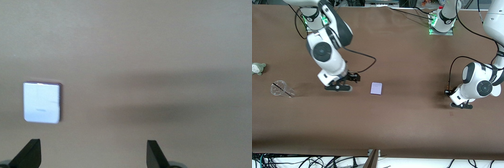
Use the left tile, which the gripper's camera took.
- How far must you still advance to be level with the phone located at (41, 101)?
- 8.4 inches
